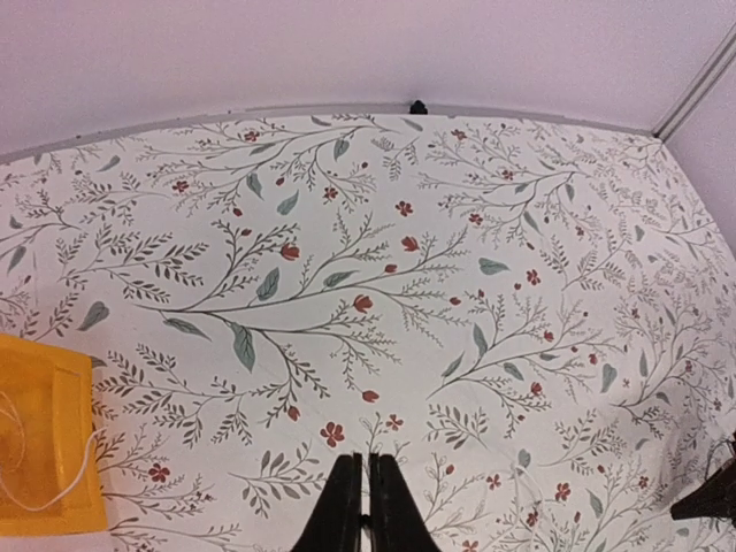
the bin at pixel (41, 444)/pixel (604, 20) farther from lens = pixel (604, 20)
